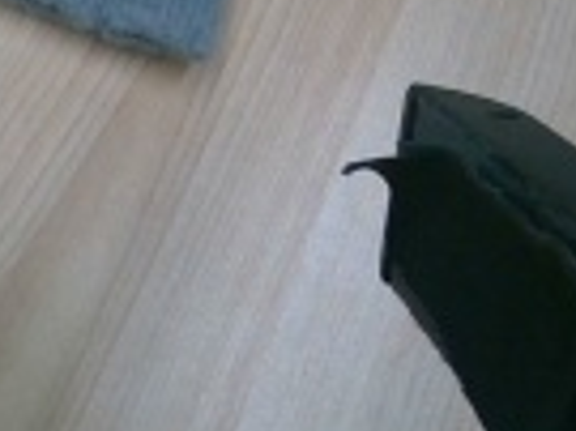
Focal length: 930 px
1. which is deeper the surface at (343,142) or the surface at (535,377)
The surface at (343,142)
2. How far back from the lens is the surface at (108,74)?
190 mm
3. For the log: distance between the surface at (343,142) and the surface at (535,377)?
120 mm
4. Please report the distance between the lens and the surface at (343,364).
192 mm
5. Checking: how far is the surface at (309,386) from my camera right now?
188 mm
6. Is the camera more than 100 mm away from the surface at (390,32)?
Yep
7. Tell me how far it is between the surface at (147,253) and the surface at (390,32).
77 mm
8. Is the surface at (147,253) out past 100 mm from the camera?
Yep
